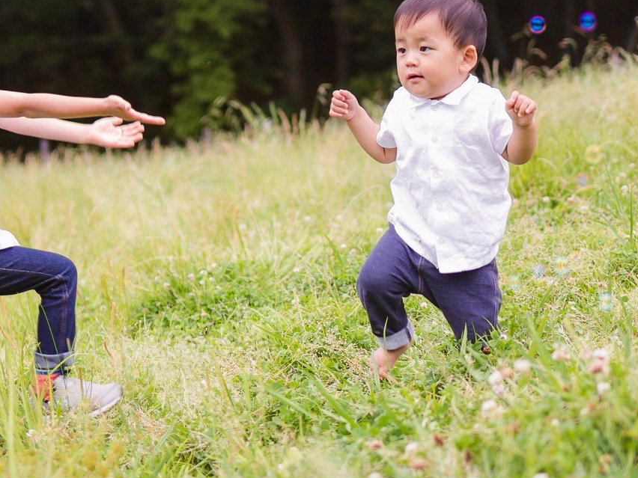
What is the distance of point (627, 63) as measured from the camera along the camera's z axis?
21.7 ft

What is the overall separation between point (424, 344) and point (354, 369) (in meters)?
0.28

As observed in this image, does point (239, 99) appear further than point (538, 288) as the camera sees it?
Yes

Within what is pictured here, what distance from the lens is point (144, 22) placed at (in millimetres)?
16825

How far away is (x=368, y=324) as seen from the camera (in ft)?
11.5

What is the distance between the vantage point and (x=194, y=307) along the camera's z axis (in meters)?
4.01

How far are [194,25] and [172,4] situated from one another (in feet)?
1.82

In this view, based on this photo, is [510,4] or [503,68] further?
[510,4]

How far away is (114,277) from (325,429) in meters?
1.98

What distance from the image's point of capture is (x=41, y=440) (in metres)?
2.45

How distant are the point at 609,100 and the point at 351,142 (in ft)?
5.93

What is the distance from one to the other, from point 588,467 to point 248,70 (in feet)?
46.1

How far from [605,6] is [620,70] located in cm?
1210

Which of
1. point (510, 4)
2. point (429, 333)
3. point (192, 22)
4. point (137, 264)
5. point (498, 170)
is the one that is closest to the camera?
point (498, 170)

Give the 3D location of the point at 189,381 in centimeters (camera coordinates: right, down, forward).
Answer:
(-49, 54, 318)

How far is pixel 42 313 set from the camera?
9.66 feet

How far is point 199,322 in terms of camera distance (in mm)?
3884

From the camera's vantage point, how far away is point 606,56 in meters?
14.3

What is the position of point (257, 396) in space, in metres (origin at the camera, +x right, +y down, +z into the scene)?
(-0.22, 0.54, 2.94)

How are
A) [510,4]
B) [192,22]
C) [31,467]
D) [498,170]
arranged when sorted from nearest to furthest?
[31,467] < [498,170] < [192,22] < [510,4]

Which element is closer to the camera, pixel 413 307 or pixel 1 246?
pixel 1 246

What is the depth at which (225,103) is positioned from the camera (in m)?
14.9

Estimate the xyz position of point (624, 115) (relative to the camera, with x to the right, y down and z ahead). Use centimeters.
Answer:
(183, -75, 522)
